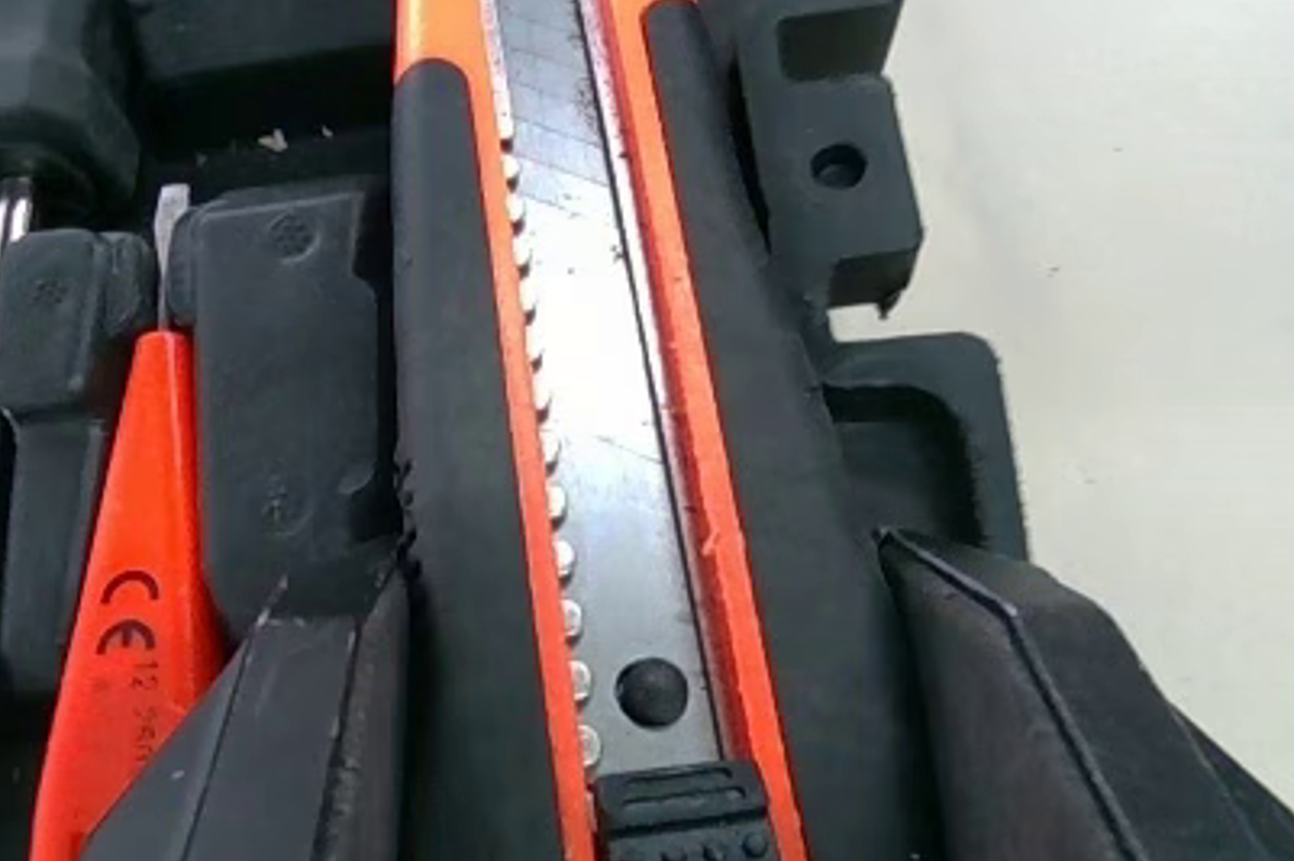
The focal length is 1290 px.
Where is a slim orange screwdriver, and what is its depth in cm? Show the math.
Position in the image: (146, 636)
Edge pixels: (84, 586), (213, 613)
Span in pixels = sqrt((213 - 84)^2 + (613 - 586)^2) = 132 px
True span: about 1.2 cm
Depth = focal length * true span / span in pixels = 1290 * 1.2 / 132 = 11.7 cm
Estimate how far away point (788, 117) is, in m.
0.120
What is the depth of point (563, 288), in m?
0.103
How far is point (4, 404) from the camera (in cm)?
12.7
